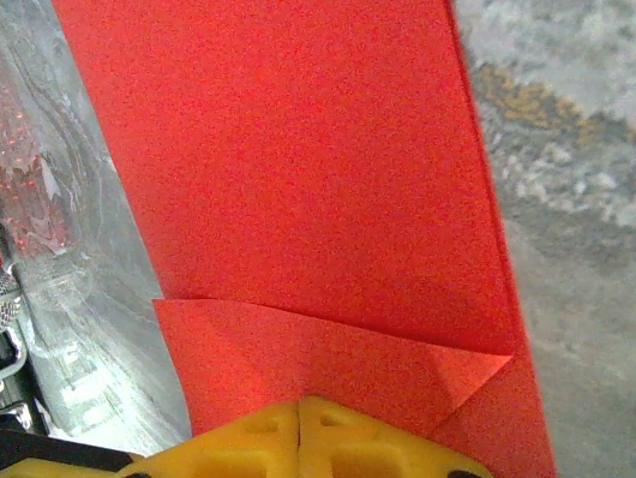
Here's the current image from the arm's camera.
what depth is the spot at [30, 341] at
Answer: 39 cm
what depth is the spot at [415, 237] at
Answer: 6 cm
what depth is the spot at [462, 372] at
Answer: 6 cm
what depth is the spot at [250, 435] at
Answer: 7 cm
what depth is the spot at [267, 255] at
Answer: 9 cm
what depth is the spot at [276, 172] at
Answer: 8 cm
